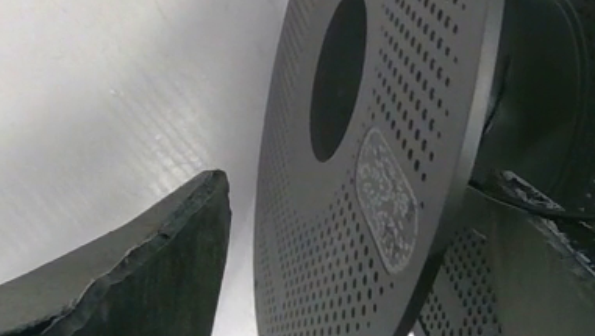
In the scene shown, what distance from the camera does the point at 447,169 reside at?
12.2cm

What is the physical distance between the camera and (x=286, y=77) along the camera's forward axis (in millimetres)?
244

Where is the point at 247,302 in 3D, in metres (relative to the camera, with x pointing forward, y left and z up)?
(0.300, 0.022, -0.058)

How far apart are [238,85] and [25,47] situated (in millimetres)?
88

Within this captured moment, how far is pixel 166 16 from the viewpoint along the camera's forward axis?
0.976 feet

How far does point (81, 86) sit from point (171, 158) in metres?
0.047

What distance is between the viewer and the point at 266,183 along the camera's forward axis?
0.817 ft

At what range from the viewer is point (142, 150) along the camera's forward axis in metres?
0.292

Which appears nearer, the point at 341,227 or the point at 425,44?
the point at 425,44

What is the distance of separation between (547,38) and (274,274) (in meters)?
0.110

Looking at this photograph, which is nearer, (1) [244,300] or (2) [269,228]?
(2) [269,228]

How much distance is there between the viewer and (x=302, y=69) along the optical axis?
0.225m

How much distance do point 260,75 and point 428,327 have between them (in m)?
0.134

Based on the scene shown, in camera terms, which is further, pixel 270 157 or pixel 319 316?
pixel 270 157

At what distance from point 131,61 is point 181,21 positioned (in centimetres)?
2.8

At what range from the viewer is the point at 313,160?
0.644 feet

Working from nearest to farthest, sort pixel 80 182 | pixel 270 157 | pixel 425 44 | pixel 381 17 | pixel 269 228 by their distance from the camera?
pixel 425 44 < pixel 381 17 < pixel 269 228 < pixel 270 157 < pixel 80 182

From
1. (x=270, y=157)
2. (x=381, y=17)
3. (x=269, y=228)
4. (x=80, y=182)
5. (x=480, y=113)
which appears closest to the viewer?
(x=480, y=113)

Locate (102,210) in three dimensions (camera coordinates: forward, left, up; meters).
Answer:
(0.288, 0.080, -0.017)

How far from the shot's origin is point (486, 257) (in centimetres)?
20.9

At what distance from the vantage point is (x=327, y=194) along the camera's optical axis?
0.180 m

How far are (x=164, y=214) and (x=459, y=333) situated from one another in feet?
0.460

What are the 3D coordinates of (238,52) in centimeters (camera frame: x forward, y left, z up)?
(30.4, 2.7, 5.1)
